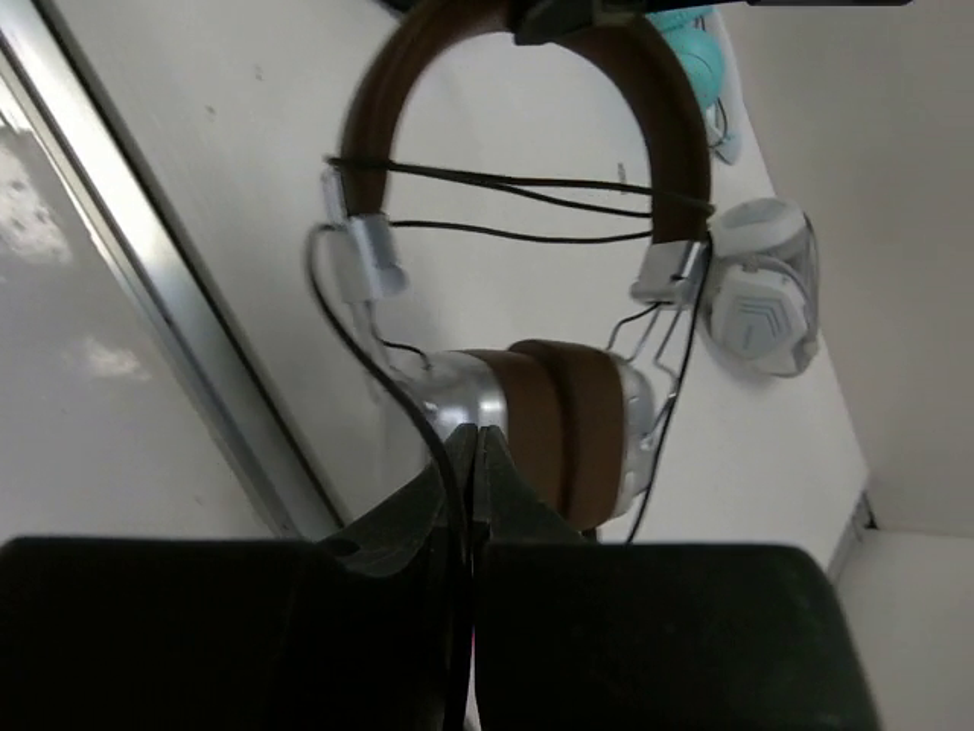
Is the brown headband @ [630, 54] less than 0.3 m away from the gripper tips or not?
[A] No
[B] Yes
[B] Yes
